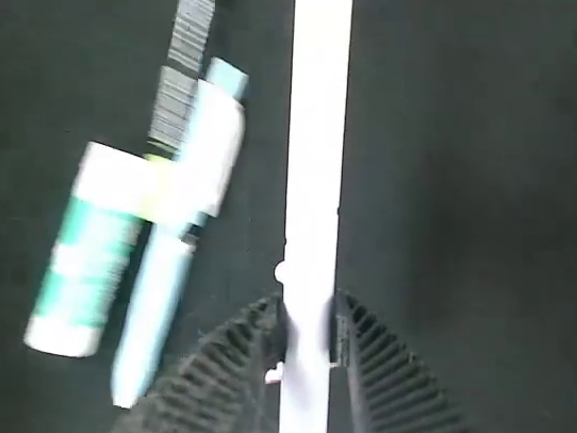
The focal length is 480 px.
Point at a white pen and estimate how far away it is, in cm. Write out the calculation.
Location: (210, 147)
Opposite edges: (126, 407), (234, 68)
Apparent size = √((234 - 126)² + (407 - 68)²) = 356 px
Physical size ≈ 14.2 cm
Distance = focal length · physical size / apparent size = 480 · 14.2 / 356 = 19.1 cm
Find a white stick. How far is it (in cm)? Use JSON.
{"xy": [305, 273], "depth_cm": 12.7}
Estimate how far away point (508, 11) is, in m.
0.199
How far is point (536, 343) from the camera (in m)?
0.206
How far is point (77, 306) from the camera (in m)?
0.179
